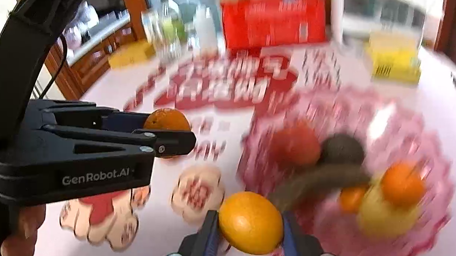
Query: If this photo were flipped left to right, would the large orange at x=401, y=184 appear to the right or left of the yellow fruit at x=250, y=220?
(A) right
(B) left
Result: B
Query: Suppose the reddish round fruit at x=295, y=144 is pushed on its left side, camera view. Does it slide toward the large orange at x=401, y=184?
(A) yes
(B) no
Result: A
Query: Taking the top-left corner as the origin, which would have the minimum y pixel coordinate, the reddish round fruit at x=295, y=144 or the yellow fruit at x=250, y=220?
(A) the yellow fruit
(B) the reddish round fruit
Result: B
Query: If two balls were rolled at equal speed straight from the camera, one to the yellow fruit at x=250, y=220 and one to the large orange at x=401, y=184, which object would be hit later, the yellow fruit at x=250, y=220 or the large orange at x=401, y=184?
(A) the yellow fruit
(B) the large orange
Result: B
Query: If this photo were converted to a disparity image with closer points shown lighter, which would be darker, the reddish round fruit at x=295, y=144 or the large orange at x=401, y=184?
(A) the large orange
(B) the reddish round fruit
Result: B
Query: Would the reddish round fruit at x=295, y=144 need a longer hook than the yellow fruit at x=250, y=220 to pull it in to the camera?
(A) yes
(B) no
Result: A
